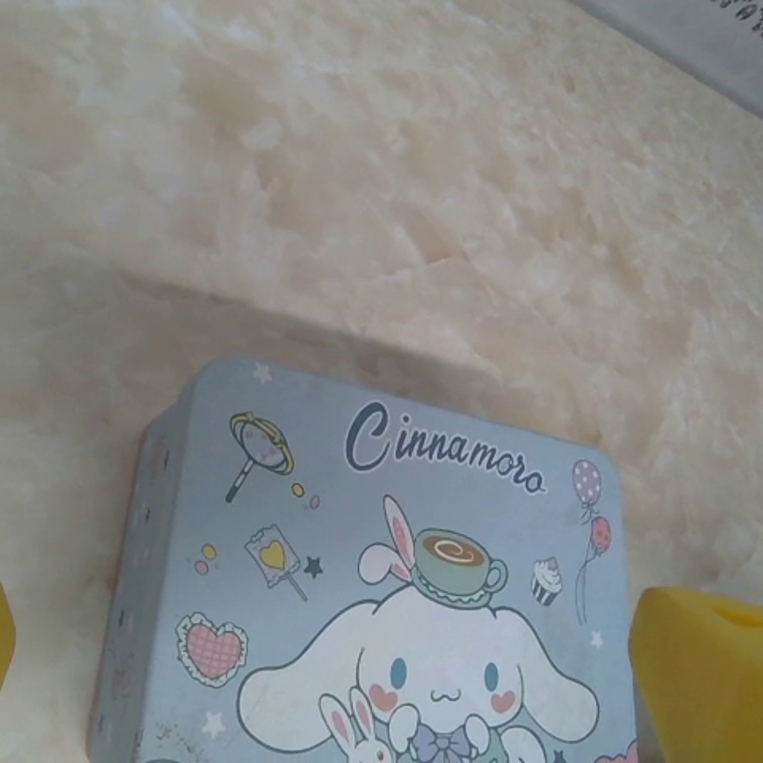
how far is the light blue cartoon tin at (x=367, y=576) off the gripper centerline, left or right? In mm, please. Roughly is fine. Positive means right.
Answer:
13
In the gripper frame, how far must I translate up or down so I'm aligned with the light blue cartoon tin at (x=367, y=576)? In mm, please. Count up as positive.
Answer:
-57
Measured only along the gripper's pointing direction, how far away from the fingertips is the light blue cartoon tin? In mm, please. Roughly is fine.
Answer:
70
